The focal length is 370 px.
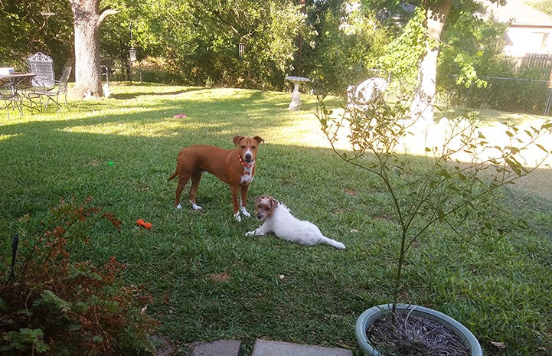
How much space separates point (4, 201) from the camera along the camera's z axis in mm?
3957

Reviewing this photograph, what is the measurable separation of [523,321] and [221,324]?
202 centimetres

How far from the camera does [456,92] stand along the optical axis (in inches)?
624

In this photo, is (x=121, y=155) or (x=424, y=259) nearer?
(x=424, y=259)

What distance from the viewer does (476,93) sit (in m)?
15.9

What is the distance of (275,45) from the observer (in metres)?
15.1

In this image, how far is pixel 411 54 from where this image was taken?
9.91m

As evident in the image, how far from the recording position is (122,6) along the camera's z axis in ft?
40.1

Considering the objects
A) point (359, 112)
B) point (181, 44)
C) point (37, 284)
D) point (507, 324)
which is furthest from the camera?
point (181, 44)

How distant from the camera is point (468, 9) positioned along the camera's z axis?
30.6 ft

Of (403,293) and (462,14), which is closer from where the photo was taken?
(403,293)

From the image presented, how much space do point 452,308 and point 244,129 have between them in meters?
6.70

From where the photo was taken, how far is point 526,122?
1228 centimetres

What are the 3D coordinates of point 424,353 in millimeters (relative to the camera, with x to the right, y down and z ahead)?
(736, 869, 1816)

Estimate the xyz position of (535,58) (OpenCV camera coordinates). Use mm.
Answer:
(11246, -5175, 15883)

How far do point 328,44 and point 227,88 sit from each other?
237 inches

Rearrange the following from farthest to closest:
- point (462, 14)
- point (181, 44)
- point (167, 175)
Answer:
point (181, 44) > point (462, 14) > point (167, 175)

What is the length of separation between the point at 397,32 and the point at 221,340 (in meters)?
19.2

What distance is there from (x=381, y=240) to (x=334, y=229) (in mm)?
492

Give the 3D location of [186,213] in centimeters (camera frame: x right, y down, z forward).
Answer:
(-98, 39, 401)

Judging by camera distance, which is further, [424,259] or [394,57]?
[394,57]

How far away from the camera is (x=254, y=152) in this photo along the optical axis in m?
3.79

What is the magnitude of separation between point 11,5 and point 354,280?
20158 mm
